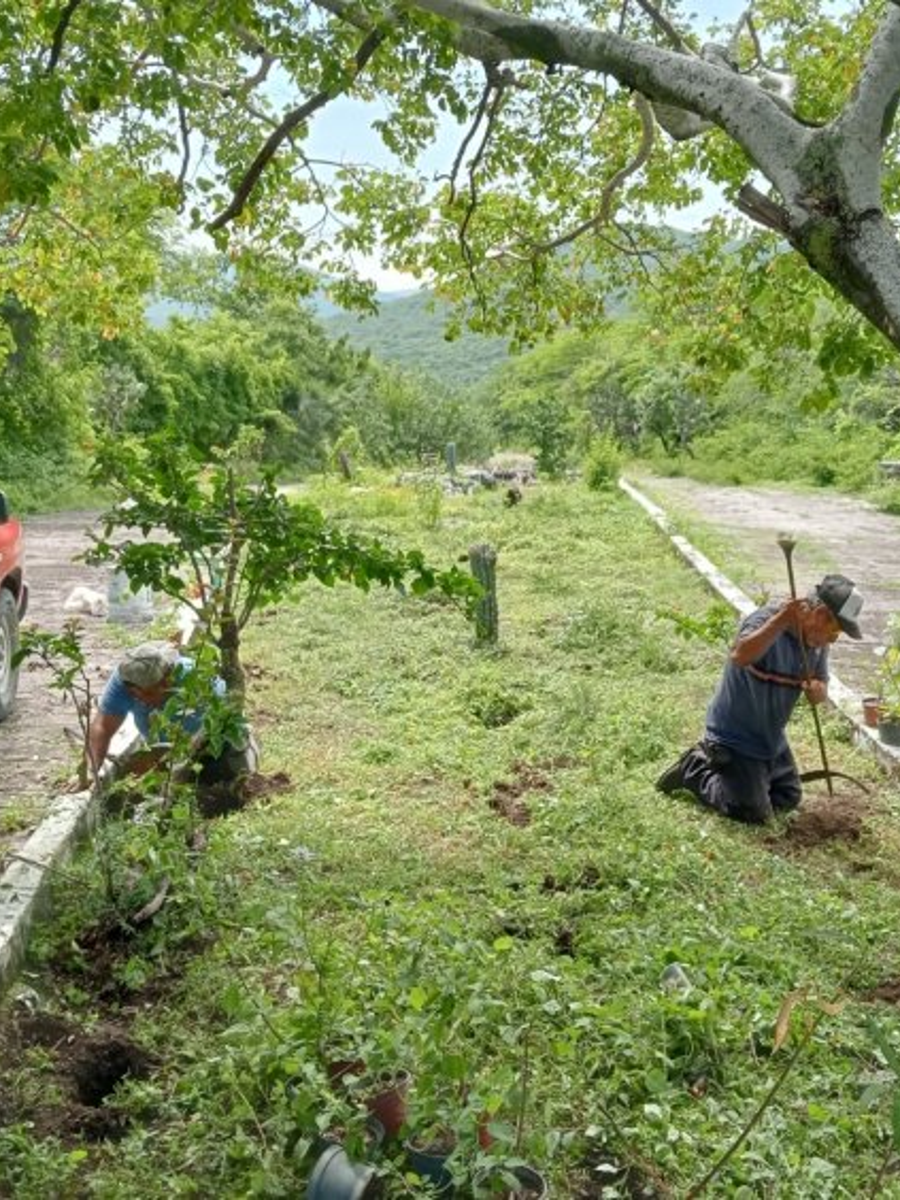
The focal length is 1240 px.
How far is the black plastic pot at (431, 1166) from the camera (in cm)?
301.4
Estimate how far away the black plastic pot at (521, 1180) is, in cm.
291.0
